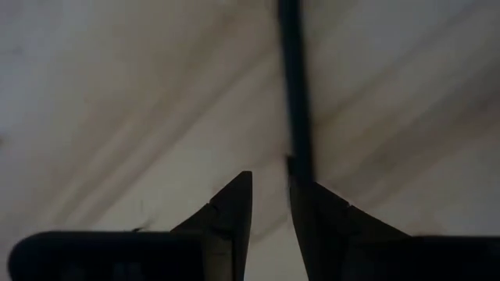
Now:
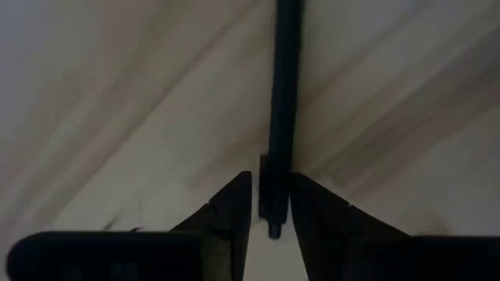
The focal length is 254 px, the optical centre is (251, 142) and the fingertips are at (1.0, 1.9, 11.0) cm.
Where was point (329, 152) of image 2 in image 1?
[343, 166]
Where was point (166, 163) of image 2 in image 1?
[200, 172]
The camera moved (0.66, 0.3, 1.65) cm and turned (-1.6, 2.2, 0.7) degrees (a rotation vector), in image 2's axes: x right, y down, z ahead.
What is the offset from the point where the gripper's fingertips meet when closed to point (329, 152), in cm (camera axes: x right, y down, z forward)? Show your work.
Same point in image 1: (343, 166)
Lens distortion: small
With the camera's turn undone = (343, 166) rotated by (1.6, -2.2, -0.7) degrees = (332, 158)
Disparity in y = 158 - 152 = 6 px, too small to triangulate
Depth: about 10.9 cm
Right of the camera = (x - centre x) * depth / focal length = (329 - 251) * 10.9 / 254 = 3.3 cm
Down from the camera = (y - centre y) * depth / focal length = (152 - 142) * 10.9 / 254 = 0.4 cm
From the fingertips = (right, down, depth) - fingertips = (3.3, 0.4, 10.9) - (1.0, 1.9, 11.0) = (2.3, -1.5, -0.1) cm
Would the fingertips close on that exact spot? maybe
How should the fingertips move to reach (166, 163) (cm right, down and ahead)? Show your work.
Same point in image 1: (200, 172)
Lens distortion: small
With the camera's turn undone = (200, 172) rotated by (1.6, -2.2, -0.7) degrees = (190, 166)
Disparity in x = 190 - 166 = 24 px
Pixels from centre = 190 - 251 = -61 px
Depth = (focal length * move right - pixels from centre * move ahead) / disparity = (254 * 0.66 - (-61) * 1.65) / 24 = (167.64 - (-100.65)) / 24 = 268.29 / 24 = 11.2 cm
Right of the camera = (x - centre x) * depth / focal length = (166 - 251) * 11.2 / 254 = -3.7 cm
Down from the camera = (y - centre y) * depth / focal length = (163 - 142) * 11.2 / 254 = 0.9 cm
From the fingertips = (right, down, depth) - fingertips = (-3.7, 0.9, 11.2) - (1.0, 1.9, 11.0) = (-4.7, -1.0, 0.2) cm
Would the fingertips close on that exact spot? maybe
